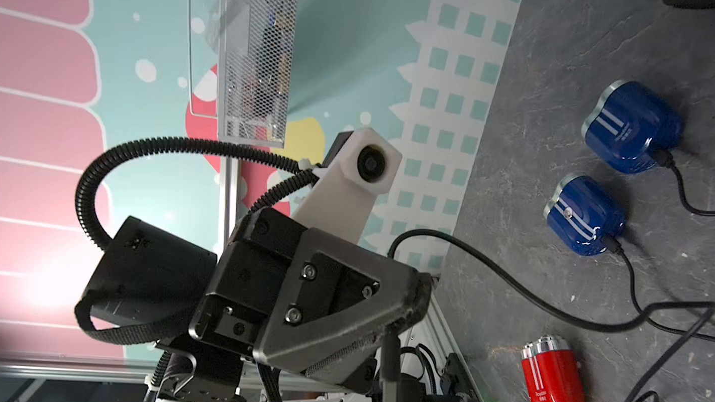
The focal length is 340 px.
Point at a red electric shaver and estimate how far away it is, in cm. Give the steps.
Pixel: (552, 386)
Edge pixels: (526, 385), (579, 374)
Span in the image = sqrt((579 - 526)**2 + (385 - 374)**2) = 54 px
Physical span ~ 4.9 cm
Distance from the camera = focal length * physical span / span in the image = 340 * 4.9 / 54 = 30.9 cm
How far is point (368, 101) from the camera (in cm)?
60.5
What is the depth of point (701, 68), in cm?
24.9
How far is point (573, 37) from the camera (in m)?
0.389
